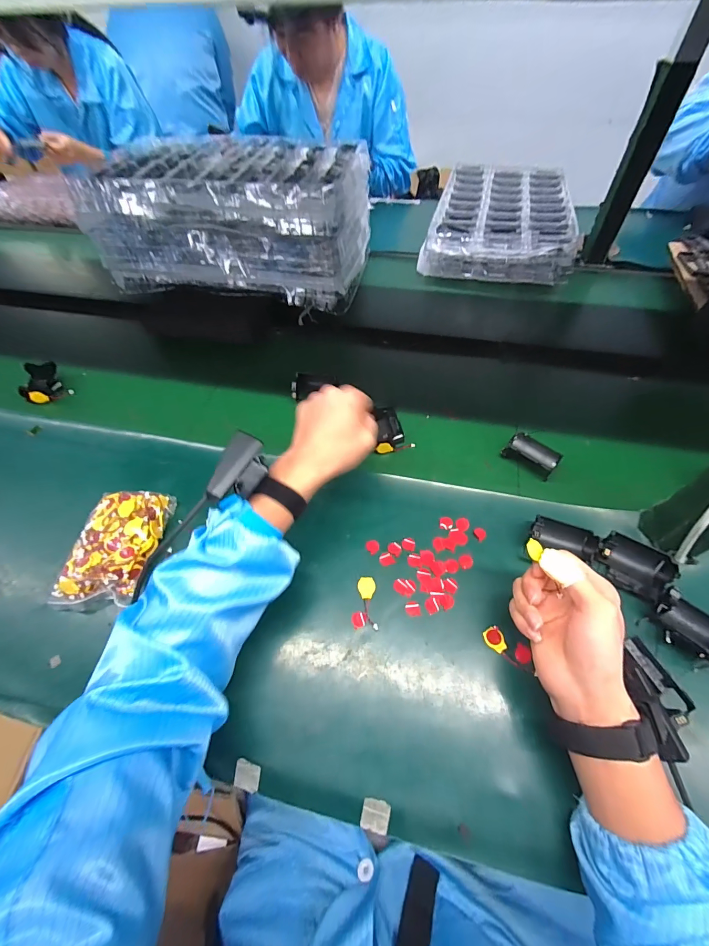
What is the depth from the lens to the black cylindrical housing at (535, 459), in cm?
51.6
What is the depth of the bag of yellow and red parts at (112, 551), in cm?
44.9
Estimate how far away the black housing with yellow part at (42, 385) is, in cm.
63.0
